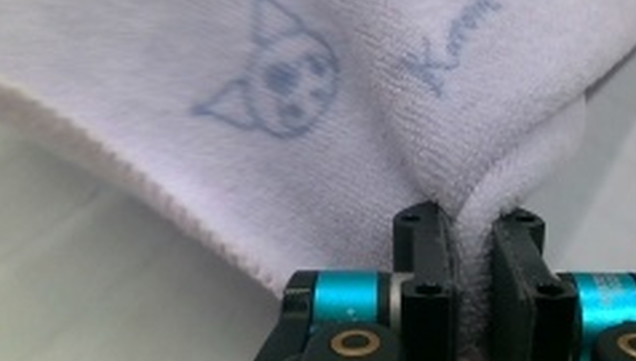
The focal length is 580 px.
Please report the distance between the lens and the towel located at column 281, row 65. Measure in centimeters.
about 12 centimeters

How far off is pixel column 17, row 172 from whoever took this picture, in centimeters?
about 15 centimeters

Compare pixel column 330, row 12 with pixel column 110, row 191: which one is closer to the camera?
pixel column 330, row 12

distance from camera to pixel column 1, row 215, in centimeters?
about 14 centimeters

